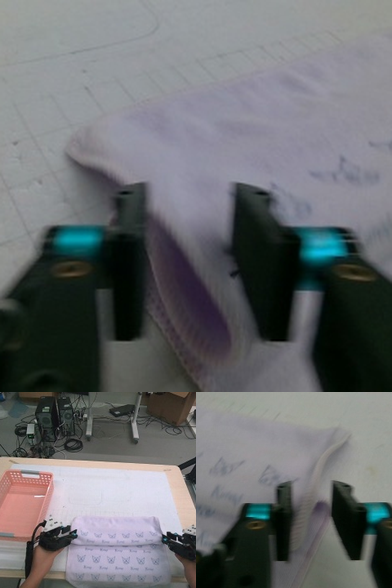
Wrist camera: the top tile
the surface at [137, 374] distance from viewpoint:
0.114 metres
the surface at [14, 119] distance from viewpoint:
0.162 metres
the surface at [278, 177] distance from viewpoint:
0.182 metres
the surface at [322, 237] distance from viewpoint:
0.084 metres
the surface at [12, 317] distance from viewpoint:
0.056 metres
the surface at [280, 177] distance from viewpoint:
0.183 metres
